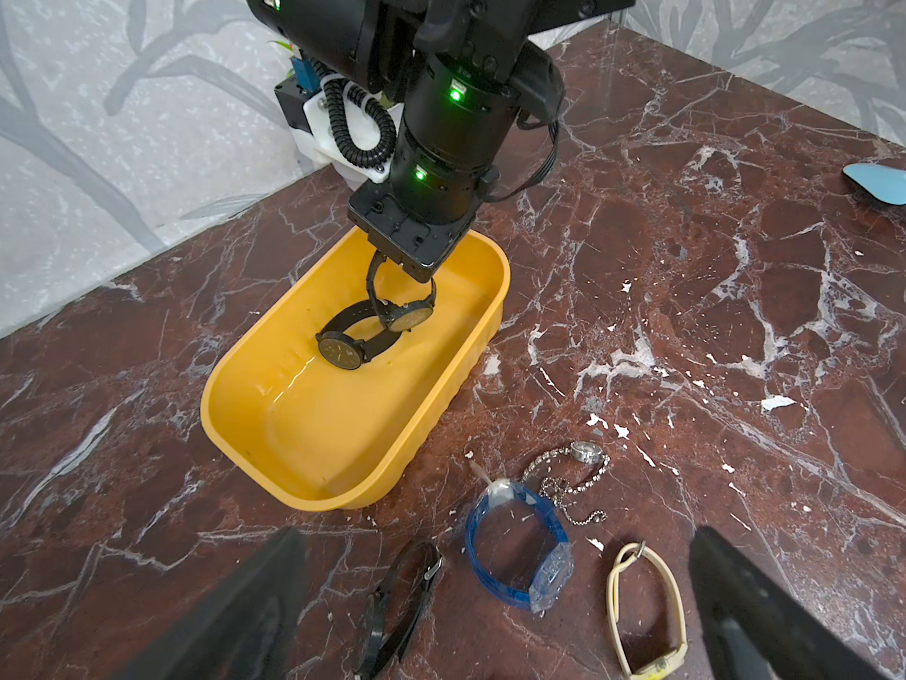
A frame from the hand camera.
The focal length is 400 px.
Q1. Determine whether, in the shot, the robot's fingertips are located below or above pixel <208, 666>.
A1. Above.

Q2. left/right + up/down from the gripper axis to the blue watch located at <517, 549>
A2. 0.5 in to the right, 7.1 in down.

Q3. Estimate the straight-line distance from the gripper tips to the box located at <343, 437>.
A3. ~10.8 in.

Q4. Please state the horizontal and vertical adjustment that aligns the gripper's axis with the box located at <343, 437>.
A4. 5.2 in to the left, 5.6 in down.

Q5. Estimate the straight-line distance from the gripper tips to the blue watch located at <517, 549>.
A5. ~8.7 in.

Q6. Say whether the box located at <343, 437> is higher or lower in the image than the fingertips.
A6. Higher.

